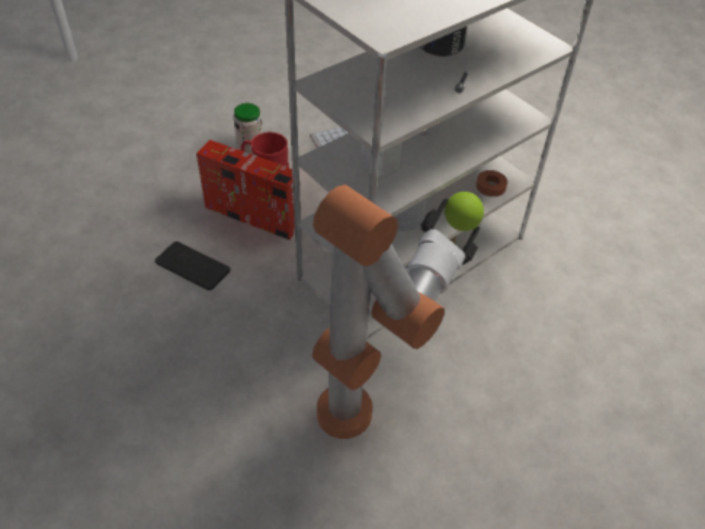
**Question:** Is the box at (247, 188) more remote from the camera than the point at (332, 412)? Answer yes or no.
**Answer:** Yes.

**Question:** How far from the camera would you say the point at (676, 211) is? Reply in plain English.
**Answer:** About 1.77 m from the camera.

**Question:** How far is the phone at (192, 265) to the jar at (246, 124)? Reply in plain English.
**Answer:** Approximately 0.39 m.

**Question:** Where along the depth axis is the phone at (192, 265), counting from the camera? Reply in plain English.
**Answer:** The depth is 1.60 m.

